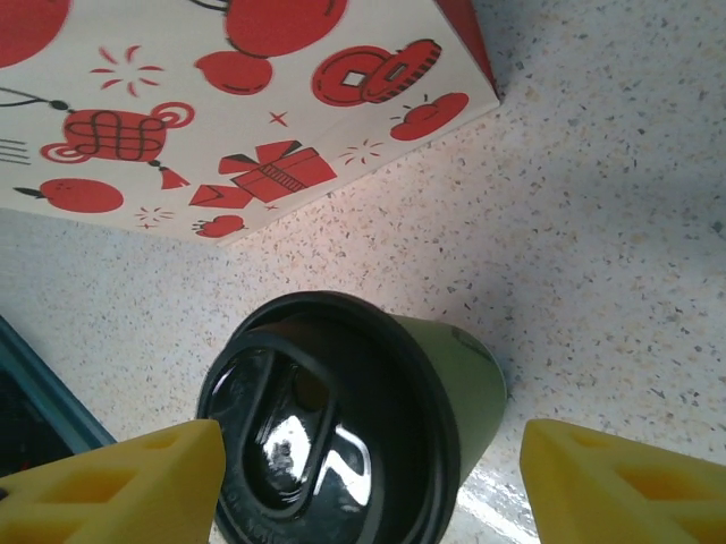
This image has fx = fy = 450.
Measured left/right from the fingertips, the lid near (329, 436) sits 1.0 cm to the left.
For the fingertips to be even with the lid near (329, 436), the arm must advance 1.4 cm.
